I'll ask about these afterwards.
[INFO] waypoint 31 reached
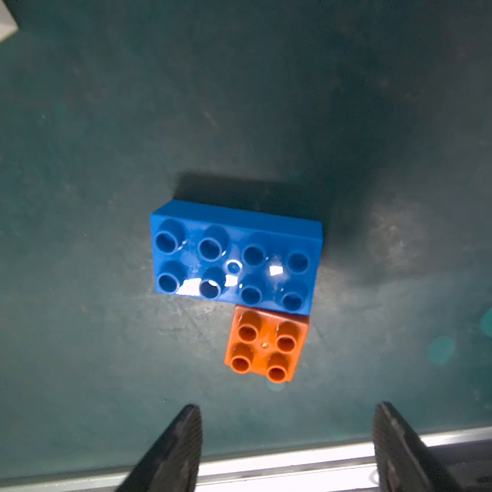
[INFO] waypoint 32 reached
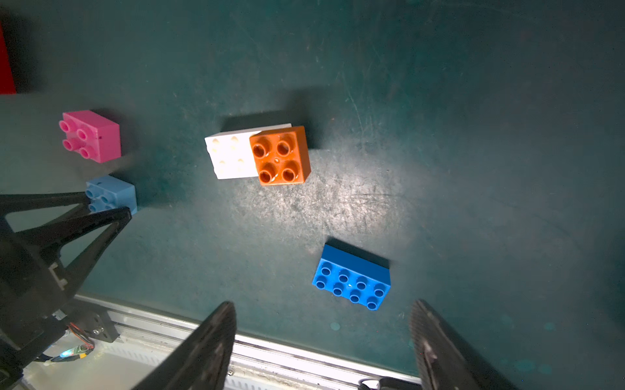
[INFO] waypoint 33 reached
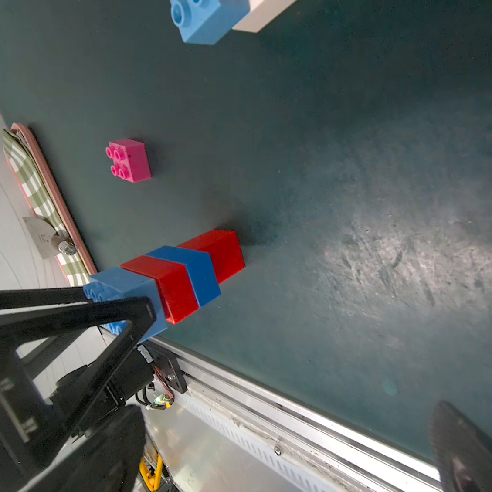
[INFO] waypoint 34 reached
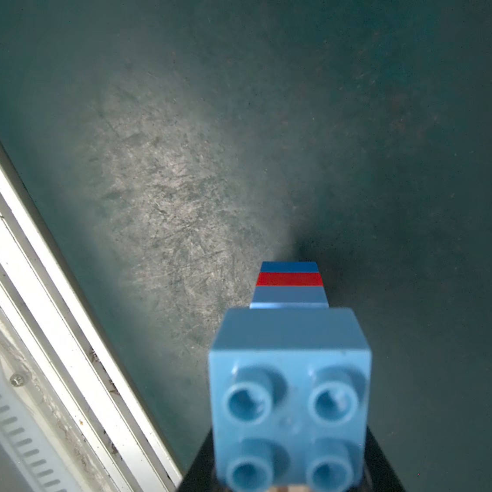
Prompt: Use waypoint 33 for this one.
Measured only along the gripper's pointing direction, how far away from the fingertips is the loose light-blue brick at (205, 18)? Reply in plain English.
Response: The approach-axis offset between the TCP and the loose light-blue brick at (205, 18) is 102 millimetres.

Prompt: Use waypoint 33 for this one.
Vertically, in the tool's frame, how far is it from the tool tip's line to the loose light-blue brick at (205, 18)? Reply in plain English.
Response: For the arm to point straight at the loose light-blue brick at (205, 18), its up/down shift in the gripper's own frame is 119 millimetres up.

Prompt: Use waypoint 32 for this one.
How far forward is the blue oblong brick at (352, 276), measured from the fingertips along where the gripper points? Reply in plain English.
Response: The forward offset of the blue oblong brick at (352, 276) from the gripper's fingertips along the tool axis is 79 millimetres.

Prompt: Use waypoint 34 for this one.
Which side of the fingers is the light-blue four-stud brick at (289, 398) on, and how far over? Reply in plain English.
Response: Seen from the wrist camera, the light-blue four-stud brick at (289, 398) is offset from the fingertips by 2 millimetres to the right.

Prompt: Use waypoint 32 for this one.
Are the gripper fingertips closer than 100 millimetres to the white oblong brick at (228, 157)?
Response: No

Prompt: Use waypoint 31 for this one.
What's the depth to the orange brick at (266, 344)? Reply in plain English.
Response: Looking through the camera, the orange brick at (266, 344) is about 128 millimetres away.

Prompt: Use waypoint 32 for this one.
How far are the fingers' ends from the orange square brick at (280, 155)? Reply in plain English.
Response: Measured at the fingertips, my distance to the orange square brick at (280, 155) is 86 millimetres.

